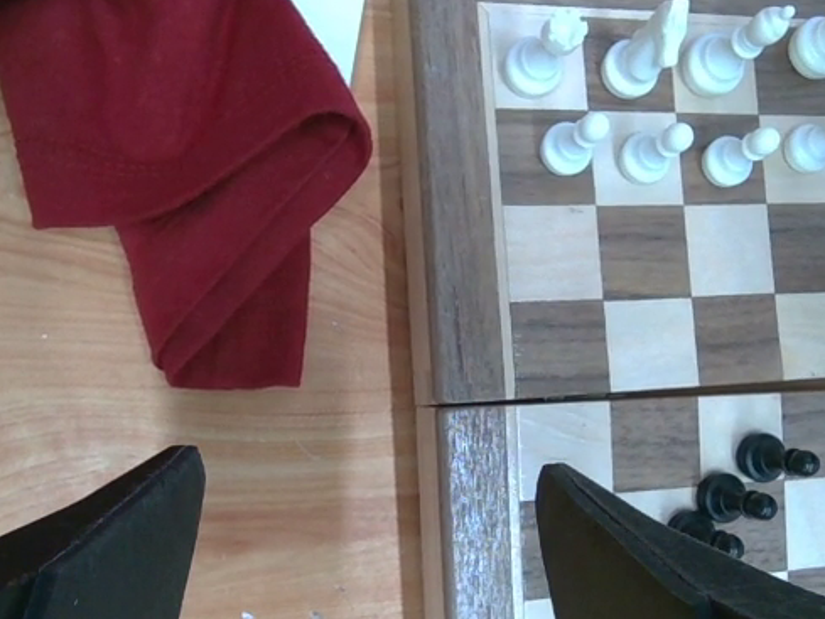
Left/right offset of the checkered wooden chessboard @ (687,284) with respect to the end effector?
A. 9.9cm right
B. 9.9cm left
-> A. 9.9cm right
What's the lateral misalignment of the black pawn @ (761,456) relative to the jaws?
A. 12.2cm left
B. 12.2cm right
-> B. 12.2cm right
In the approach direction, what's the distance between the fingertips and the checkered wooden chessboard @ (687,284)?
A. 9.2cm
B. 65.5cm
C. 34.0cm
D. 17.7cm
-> A. 9.2cm
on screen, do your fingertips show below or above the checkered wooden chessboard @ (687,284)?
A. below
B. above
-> A. below
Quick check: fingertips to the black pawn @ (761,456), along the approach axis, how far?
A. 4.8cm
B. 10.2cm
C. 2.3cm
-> A. 4.8cm
